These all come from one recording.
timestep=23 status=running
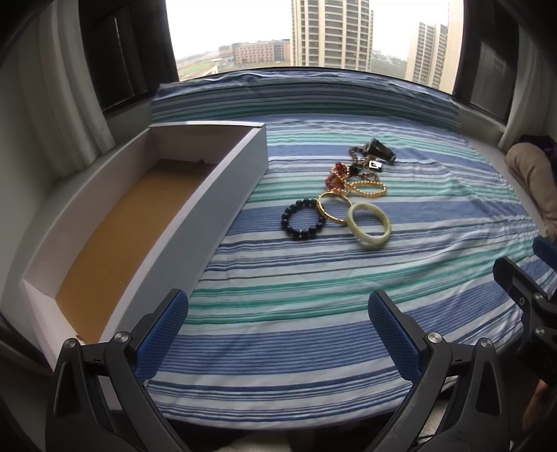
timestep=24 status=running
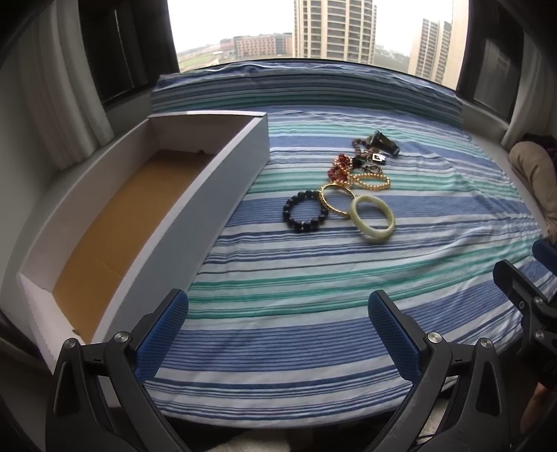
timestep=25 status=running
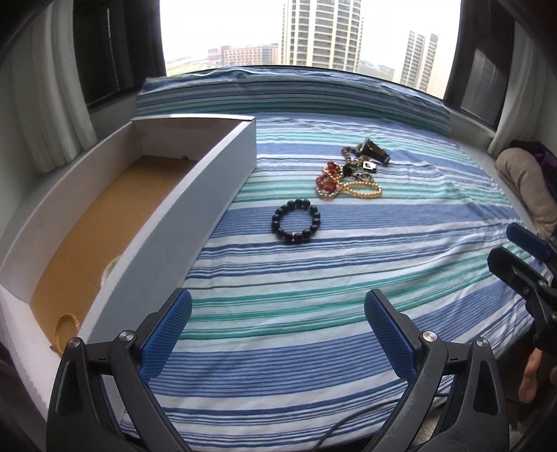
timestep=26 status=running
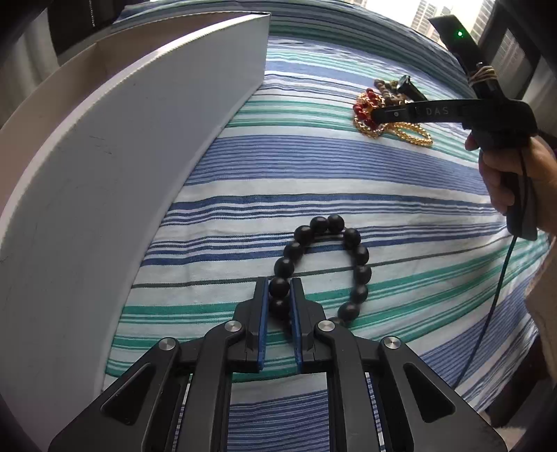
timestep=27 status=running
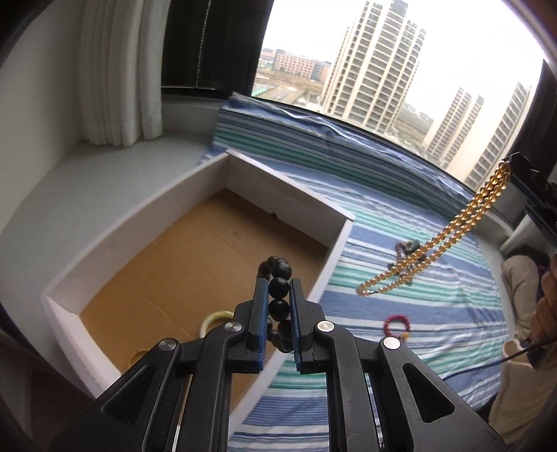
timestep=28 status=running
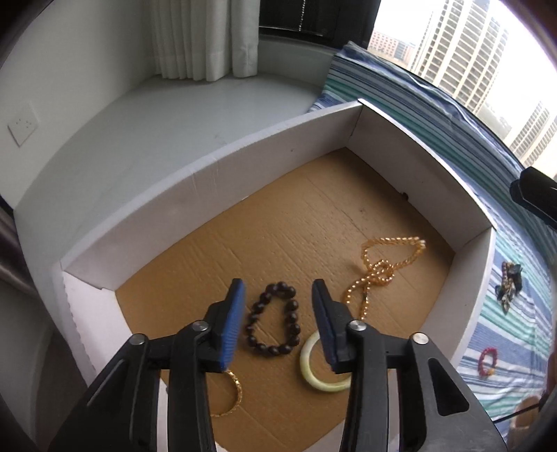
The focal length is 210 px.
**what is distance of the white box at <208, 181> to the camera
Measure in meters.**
The white box at <208, 181> sits about 0.210 m away.

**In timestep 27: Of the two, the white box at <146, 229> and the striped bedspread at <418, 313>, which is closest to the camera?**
The white box is in front.

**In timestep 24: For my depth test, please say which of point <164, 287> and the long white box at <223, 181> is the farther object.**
Farther: the long white box at <223, 181>

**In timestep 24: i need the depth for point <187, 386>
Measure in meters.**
Depth: 0.182 m.

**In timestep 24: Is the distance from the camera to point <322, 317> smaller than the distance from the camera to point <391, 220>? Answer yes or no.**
Yes

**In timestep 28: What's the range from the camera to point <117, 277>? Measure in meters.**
I'd estimate 0.202 m.

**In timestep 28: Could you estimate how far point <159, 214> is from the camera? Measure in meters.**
Maybe 0.191 m.

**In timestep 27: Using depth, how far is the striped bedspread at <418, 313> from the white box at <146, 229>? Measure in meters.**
Best guess: 0.604 m.

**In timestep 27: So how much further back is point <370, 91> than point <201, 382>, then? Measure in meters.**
About 0.576 m.

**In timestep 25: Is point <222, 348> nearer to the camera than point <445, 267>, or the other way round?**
Point <222, 348> is closest.

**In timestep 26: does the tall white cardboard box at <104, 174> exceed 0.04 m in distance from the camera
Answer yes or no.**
Yes

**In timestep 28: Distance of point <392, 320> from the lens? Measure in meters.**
The depth is 0.226 m.

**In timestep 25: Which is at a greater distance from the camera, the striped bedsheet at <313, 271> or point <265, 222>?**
Probably point <265, 222>.

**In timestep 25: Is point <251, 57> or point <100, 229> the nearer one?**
Point <100, 229> is in front.

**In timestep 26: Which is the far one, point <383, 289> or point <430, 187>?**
My answer is point <430, 187>.

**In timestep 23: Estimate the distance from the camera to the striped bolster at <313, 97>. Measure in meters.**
Maybe 0.587 m.

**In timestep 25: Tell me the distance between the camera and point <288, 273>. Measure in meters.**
Approximately 0.258 m.

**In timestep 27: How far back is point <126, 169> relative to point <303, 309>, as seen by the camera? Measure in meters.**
The gap is 0.405 m.

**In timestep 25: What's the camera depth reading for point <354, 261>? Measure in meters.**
0.270 m.

